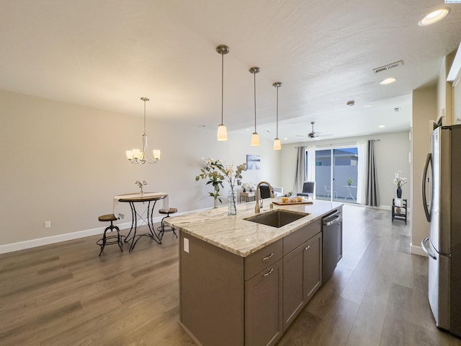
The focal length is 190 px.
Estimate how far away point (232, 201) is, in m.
2.098
